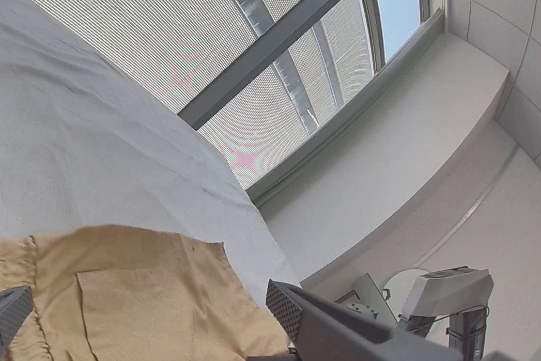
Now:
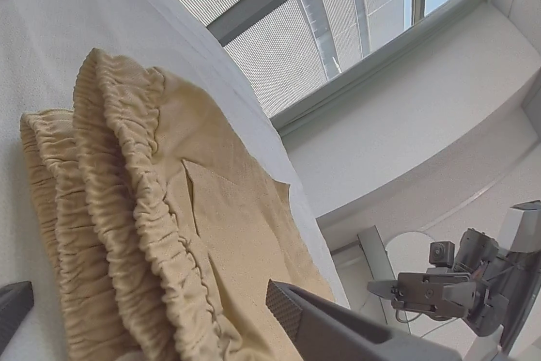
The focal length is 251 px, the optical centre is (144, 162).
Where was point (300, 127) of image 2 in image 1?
[285, 188]
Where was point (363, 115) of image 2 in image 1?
[346, 166]
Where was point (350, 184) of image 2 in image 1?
[340, 236]
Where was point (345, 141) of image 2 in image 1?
[330, 194]
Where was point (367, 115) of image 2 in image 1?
[349, 166]
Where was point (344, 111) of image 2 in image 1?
[326, 165]
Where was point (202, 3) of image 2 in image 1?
[180, 83]
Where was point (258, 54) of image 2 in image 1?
[237, 124]
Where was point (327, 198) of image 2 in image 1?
[316, 253]
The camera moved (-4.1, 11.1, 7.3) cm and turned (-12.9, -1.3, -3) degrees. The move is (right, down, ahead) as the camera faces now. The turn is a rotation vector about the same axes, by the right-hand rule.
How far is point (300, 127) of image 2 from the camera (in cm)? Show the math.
Same point in image 1: (285, 188)
Lens distortion: too large to triangulate
Depth ≈ 186.1 cm
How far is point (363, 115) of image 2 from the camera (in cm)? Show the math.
Same point in image 1: (346, 166)
Lens distortion: too large to triangulate
Depth ≈ 152.3 cm
